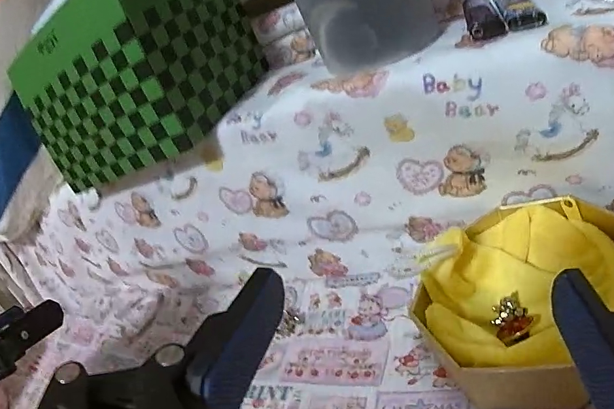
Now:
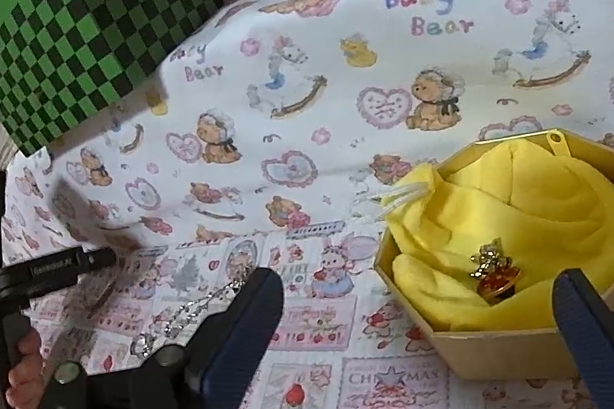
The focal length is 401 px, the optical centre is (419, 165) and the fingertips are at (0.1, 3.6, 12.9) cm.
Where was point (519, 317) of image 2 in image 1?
[533, 355]
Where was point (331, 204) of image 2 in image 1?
[368, 258]
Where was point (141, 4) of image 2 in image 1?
[199, 69]
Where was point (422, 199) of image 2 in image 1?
[453, 257]
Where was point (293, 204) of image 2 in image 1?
[333, 256]
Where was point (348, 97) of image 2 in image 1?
[388, 166]
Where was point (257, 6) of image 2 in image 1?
[309, 81]
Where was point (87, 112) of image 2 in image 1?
[145, 162]
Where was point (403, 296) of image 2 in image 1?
[432, 337]
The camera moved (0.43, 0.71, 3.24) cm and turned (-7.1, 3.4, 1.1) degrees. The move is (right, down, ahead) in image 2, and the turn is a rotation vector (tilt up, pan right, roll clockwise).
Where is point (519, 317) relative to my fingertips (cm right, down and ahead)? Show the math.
In image 1: (533, 355)
Lens distortion: too large to triangulate
Estimated depth ≈ 13.4 cm
Right of the camera ≈ 3.6 cm
Down from the camera ≈ 5.5 cm
Offset = (right, down, depth) − fingertips = (3.6, 5.5, 13.4) − (0.1, 3.6, 12.9) = (3.5, 1.9, 0.5) cm
Would closing now pinch that exact spot? no
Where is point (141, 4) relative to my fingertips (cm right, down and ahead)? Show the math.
In image 1: (199, 69)
Lens distortion: too large to triangulate
Estimated depth ≈ 18.5 cm
Right of the camera ≈ -16.8 cm
Down from the camera ≈ -9.7 cm
Offset = (right, down, depth) − fingertips = (-16.8, -9.7, 18.5) − (0.1, 3.6, 12.9) = (-16.9, -13.3, 5.6) cm
Would closing now pinch that exact spot? no
